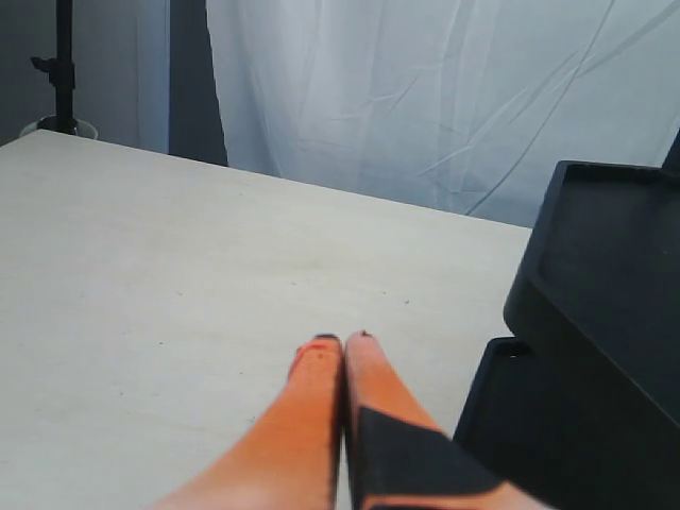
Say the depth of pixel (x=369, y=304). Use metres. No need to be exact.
It's roughly 0.50 metres from the lens.
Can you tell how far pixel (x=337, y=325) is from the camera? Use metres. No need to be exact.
0.46 metres, roughly.
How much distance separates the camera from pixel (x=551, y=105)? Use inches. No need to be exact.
It's 30 inches away.
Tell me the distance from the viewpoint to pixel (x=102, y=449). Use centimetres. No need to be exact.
Close to 31 centimetres.
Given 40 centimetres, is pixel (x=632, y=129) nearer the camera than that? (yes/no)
no
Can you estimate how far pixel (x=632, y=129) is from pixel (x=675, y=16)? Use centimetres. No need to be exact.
About 15 centimetres, straight-line.
